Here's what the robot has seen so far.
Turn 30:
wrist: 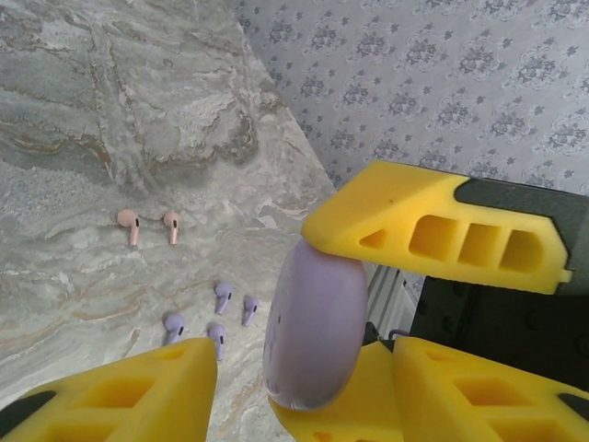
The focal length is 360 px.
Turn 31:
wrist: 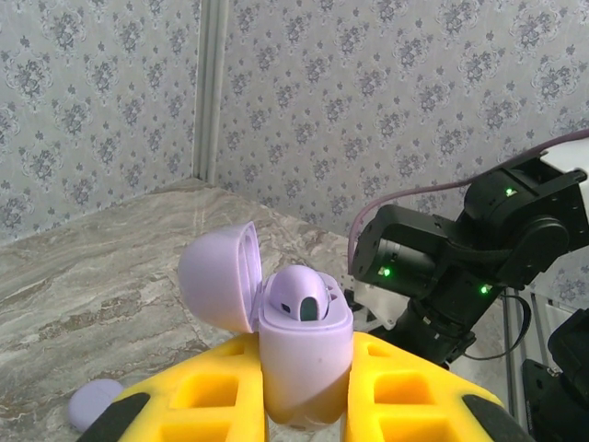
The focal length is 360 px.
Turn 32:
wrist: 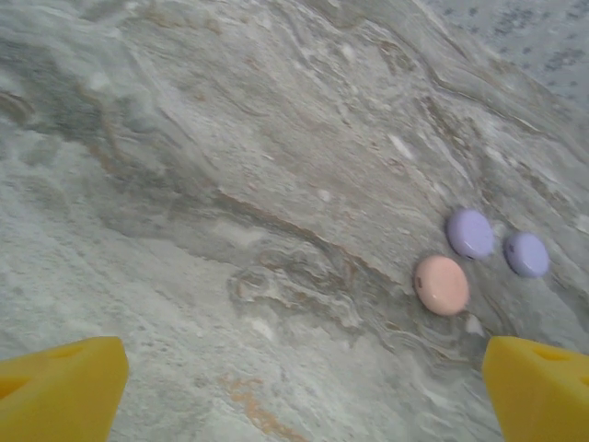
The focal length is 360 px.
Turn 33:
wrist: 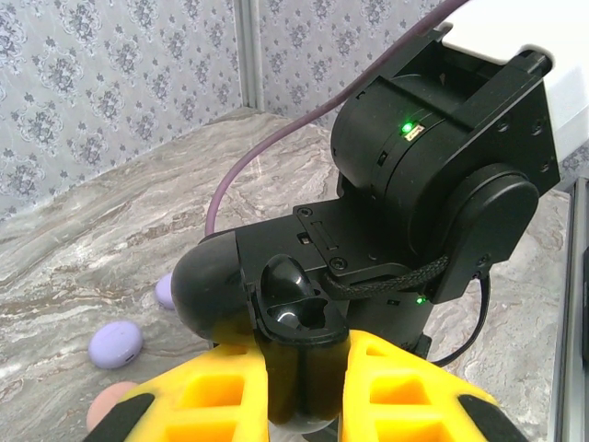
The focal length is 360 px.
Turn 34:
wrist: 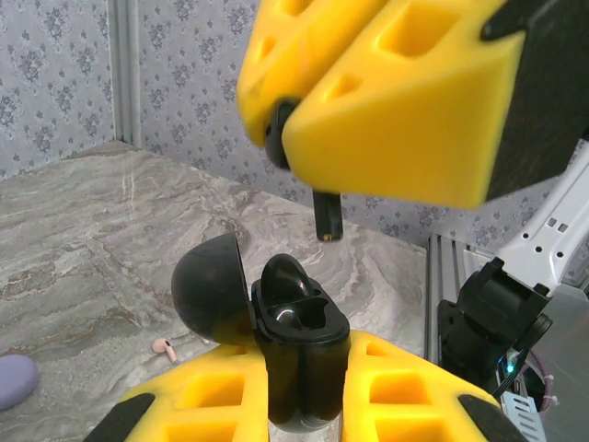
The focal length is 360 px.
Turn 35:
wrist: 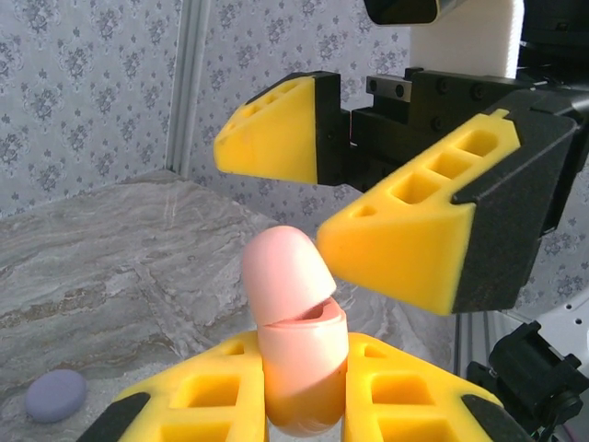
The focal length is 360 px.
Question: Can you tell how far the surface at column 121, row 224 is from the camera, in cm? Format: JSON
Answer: {"answer_cm": 62.7}

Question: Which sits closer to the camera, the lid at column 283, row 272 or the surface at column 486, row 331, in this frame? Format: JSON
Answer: {"answer": "lid at column 283, row 272"}

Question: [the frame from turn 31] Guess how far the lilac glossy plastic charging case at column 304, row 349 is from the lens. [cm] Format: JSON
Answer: {"answer_cm": 6.8}

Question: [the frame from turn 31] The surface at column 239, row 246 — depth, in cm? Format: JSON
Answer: {"answer_cm": 7.4}

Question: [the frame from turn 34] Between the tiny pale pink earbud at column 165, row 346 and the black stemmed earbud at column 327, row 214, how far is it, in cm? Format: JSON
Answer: {"answer_cm": 36.8}

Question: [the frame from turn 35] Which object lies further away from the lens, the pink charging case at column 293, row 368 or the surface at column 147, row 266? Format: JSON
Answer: {"answer": "surface at column 147, row 266"}

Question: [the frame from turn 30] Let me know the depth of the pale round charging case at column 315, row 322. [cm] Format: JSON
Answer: {"answer_cm": 8.2}

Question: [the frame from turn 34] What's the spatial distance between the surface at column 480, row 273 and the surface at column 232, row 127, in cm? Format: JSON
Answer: {"answer_cm": 57.8}

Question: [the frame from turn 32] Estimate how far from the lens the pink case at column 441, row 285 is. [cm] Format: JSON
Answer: {"answer_cm": 29.1}

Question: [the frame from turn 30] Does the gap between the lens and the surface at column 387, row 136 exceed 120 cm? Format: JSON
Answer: {"answer": false}

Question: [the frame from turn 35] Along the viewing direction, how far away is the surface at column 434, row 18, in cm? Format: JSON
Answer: {"answer_cm": 13.4}

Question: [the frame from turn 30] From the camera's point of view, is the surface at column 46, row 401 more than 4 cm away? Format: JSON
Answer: {"answer": true}

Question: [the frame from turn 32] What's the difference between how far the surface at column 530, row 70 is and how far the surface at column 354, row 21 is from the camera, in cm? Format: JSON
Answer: {"answer_cm": 18.1}

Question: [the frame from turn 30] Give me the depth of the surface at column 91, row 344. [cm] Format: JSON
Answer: {"answer_cm": 26.5}

